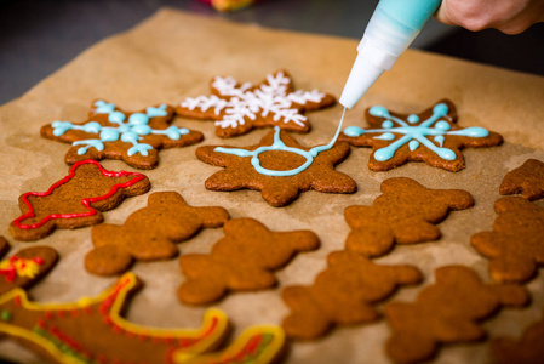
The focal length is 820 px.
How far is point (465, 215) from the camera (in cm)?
33.9
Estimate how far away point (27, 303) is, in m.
0.301
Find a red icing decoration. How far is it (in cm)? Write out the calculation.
Pixel: (82, 202)
Opposite edges: (13, 220), (141, 174)
Apparent span = √((141 − 13)² + (220 − 174)²) = 136 px
True span ≈ 5.6 cm
Depth = focal length × true span ÷ apparent span = 820 × 5.6 ÷ 136 = 33.8 cm
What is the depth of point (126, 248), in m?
0.320
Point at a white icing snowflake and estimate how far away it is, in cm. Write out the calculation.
Pixel: (255, 101)
Opposite edges: (181, 103), (325, 96)
Apparent span = √((325 − 181)² + (103 − 96)²) = 144 px
True span ≈ 7.2 cm
Depth = focal length × true span ÷ apparent span = 820 × 7.2 ÷ 144 = 41.0 cm
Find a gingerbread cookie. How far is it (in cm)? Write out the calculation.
Pixel: (418, 137)
Opposite edges: (341, 137), (502, 138)
Apparent span = √((502 − 341)² + (138 − 137)²) = 161 px
True span ≈ 7.5 cm
Depth = focal length × true span ÷ apparent span = 820 × 7.5 ÷ 161 = 38.2 cm
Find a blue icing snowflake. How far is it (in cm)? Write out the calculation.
Pixel: (414, 132)
Opposite edges: (344, 131), (488, 132)
Apparent span = √((488 − 344)² + (132 − 131)²) = 144 px
True span ≈ 6.8 cm
Depth = focal length × true span ÷ apparent span = 820 × 6.8 ÷ 144 = 38.7 cm
